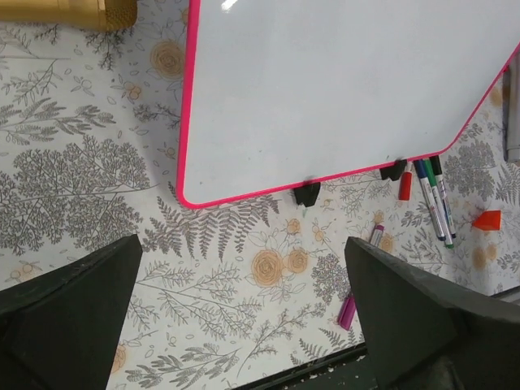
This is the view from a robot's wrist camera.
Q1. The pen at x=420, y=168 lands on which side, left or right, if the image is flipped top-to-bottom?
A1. right

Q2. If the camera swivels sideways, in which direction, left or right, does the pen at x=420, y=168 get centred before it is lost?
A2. right

